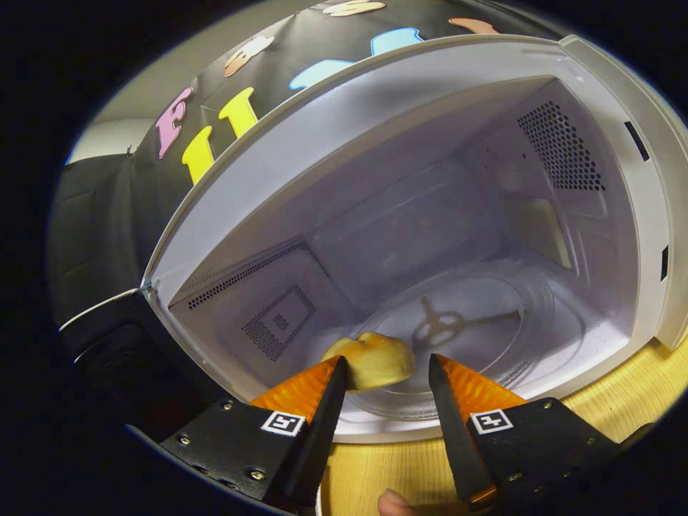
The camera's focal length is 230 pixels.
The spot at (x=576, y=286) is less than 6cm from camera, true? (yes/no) no
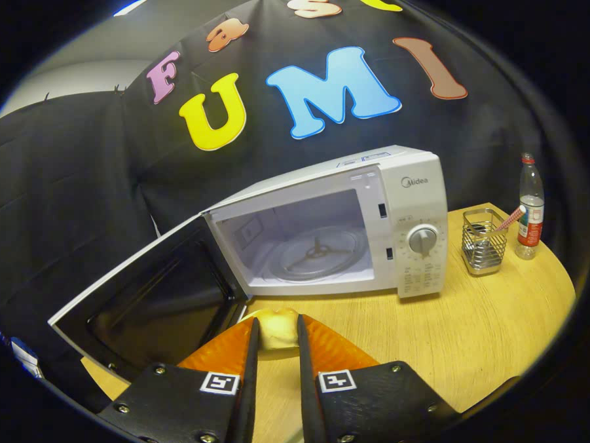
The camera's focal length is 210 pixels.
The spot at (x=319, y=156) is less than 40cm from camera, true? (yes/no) no
